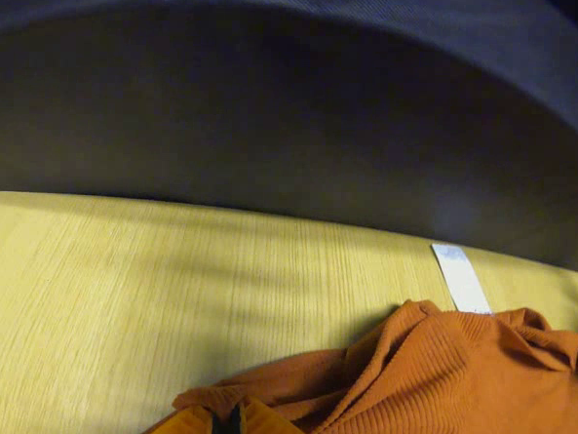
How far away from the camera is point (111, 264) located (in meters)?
0.192

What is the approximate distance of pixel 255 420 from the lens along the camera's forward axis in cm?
9.7

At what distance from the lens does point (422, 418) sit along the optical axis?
0.423 feet

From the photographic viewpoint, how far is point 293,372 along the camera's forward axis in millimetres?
152

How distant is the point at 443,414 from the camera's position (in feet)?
0.430

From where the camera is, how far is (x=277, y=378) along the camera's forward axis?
0.148m

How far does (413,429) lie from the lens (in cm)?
12.5

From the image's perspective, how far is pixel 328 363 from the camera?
158 millimetres
